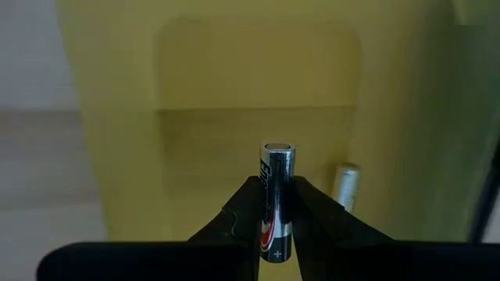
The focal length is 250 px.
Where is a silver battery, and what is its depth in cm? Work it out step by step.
Location: (344, 190)
Endpoints: (334, 184), (356, 188)
Apparent size = √((356 - 334)² + (188 - 184)²) = 22 px
Physical size ≈ 1.4 cm
Distance = focal length · physical size / apparent size = 250 · 1.4 / 22 = 15.9 cm
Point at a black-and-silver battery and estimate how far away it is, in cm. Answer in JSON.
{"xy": [276, 152], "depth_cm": 8.8}
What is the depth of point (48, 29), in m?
0.099
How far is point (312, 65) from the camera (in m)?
0.128
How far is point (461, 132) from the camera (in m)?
0.165
